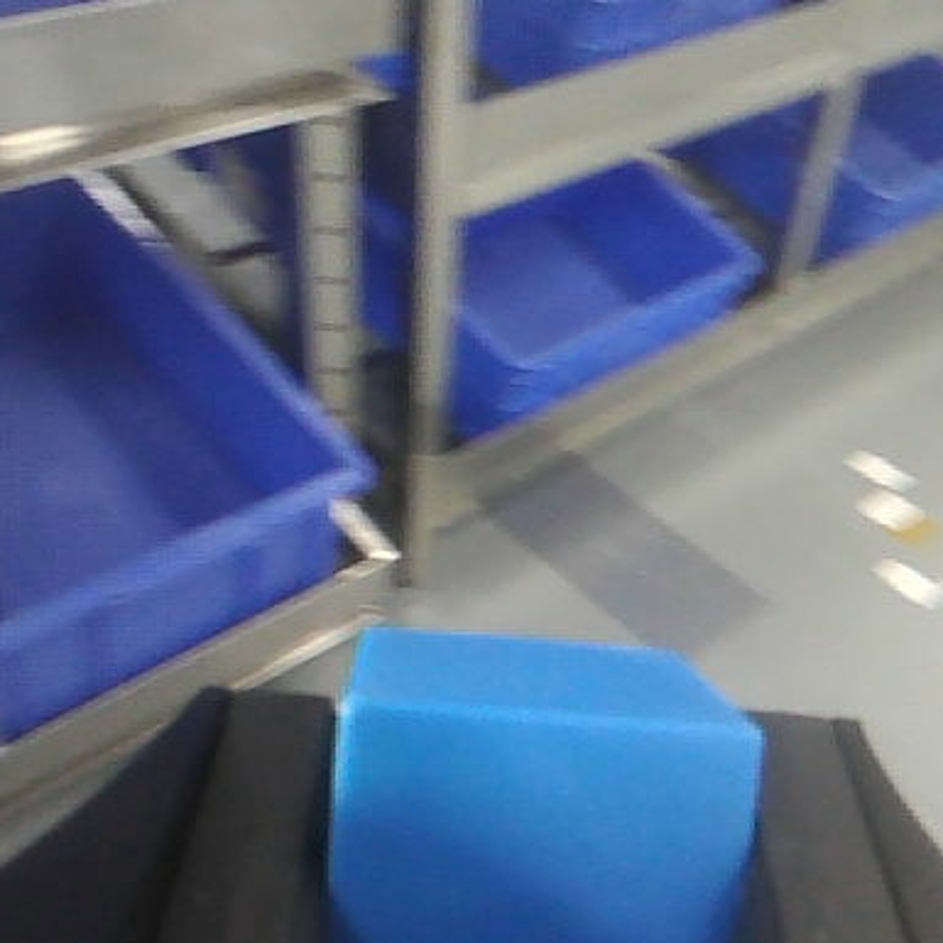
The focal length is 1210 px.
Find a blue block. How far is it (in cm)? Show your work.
Position in the image: (547, 797)
Opposite edges: (331, 865), (739, 895)
Span in the image = √((739 − 331)² + (895 − 865)²) = 409 px
True span ≈ 3.4 cm
Distance from the camera = focal length × true span ÷ span in the image = 1210 × 3.4 ÷ 409 = 10.1 cm
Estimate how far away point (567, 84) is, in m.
1.153
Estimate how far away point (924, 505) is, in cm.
144.2
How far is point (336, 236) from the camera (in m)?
1.081
